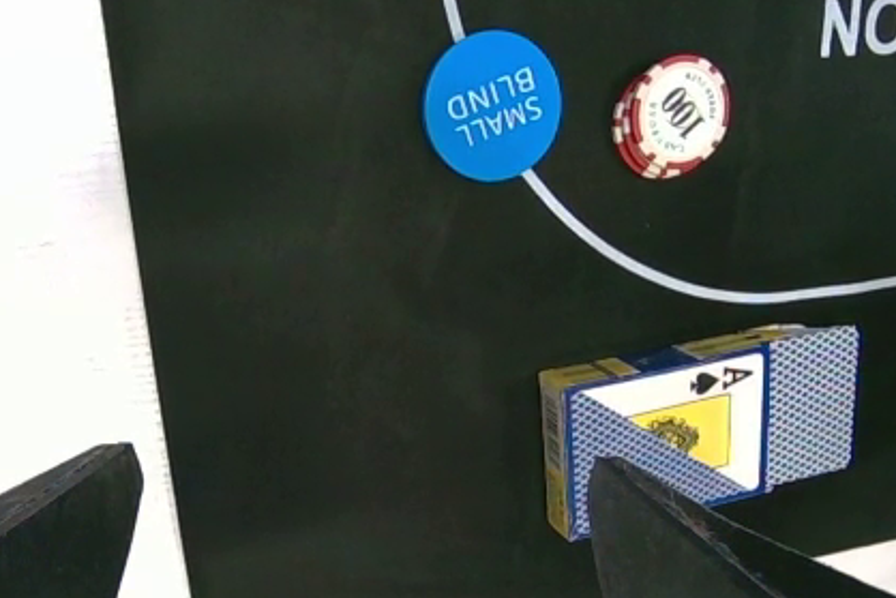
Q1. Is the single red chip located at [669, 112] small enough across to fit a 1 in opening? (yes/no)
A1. no

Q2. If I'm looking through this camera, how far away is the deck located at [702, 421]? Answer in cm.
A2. about 33.1 cm

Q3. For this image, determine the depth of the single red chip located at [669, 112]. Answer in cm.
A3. about 30.2 cm

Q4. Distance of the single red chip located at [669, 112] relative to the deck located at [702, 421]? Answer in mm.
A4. about 118 mm

